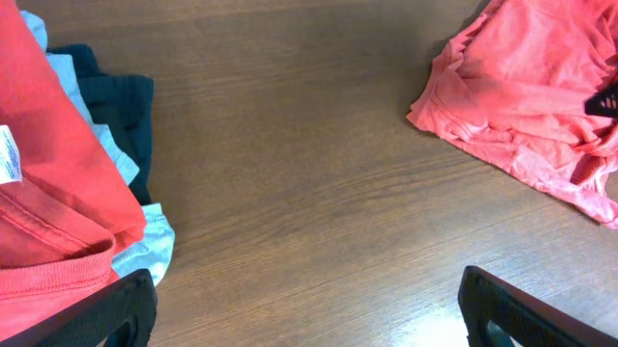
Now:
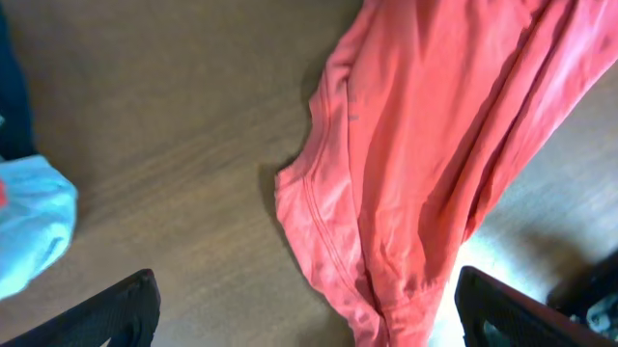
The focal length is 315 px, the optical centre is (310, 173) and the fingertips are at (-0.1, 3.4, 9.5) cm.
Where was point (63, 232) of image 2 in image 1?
[160, 271]
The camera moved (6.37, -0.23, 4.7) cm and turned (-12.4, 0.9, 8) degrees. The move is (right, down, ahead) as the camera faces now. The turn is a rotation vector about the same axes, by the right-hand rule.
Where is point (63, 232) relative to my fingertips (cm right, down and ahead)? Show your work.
Match in image 1: (160, 271)
Lens distortion: small
Corrected for the turn = (160, 271) rotated by (12.4, -0.9, -8) degrees = (171, 220)
Parallax in x = 171 - 63 = 108 px
Pixels from centre = 171 - 310 = -139 px
Depth = (focal length * move right - pixels from centre * move ahead) / parallax = (315 * 6.37 - (-139) * 4.7) / 108 = (2006.55 - (-653.3)) / 108 = 2659.85 / 108 = 24.6 cm
Right of the camera ≈ -19.6 cm
Down from the camera ≈ 4.7 cm
Offset = (right, down, depth) - fingertips = (-19.6, 4.7, 24.6) - (-0.1, 3.4, 9.5) = (-19.5, 1.3, 15.1) cm
If I closed now, would that point be between the fingertips? no
